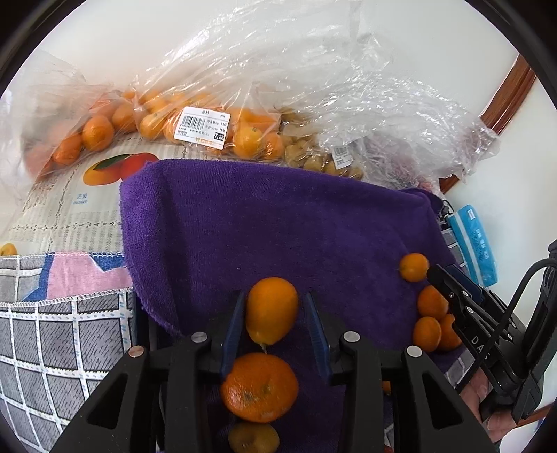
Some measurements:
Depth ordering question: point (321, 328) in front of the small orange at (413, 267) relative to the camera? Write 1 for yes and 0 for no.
1
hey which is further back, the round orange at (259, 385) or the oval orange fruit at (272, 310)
Probably the oval orange fruit.
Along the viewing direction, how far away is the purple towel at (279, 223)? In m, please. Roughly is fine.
It's about 0.17 m away.
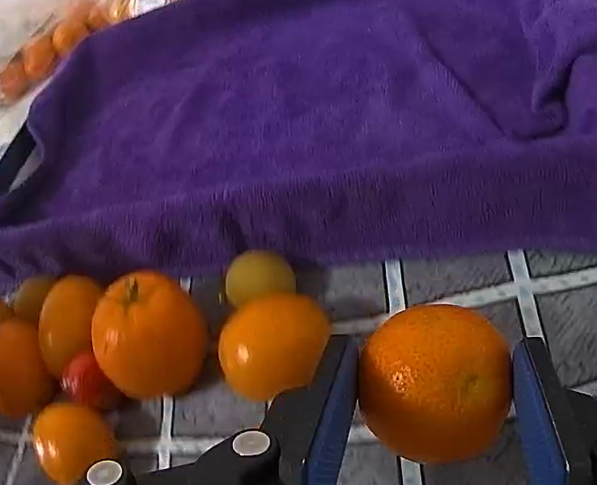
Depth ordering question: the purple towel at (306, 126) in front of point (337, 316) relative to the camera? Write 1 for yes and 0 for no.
0
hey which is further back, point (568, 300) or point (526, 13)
Probably point (526, 13).
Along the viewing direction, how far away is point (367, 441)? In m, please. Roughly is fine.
It's about 0.13 m away.
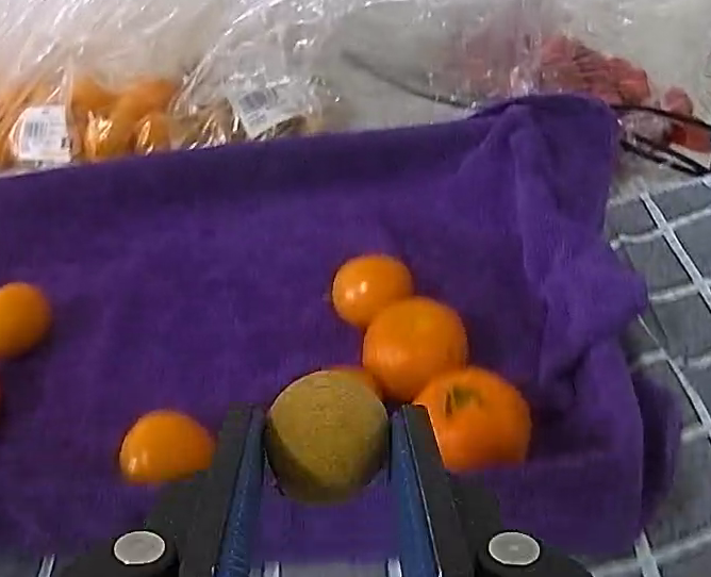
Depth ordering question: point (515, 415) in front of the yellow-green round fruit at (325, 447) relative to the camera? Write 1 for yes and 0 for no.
0
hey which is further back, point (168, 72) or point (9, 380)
Probably point (168, 72).
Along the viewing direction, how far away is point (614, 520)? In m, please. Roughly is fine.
It's about 0.19 m away.
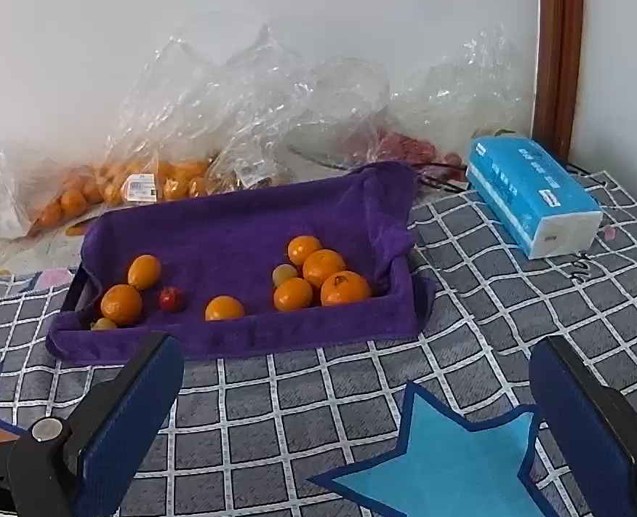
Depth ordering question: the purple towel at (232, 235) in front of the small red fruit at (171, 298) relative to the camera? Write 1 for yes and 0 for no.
0
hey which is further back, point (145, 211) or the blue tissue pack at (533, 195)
Probably point (145, 211).
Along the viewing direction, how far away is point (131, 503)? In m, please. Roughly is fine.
It's about 0.26 m away.
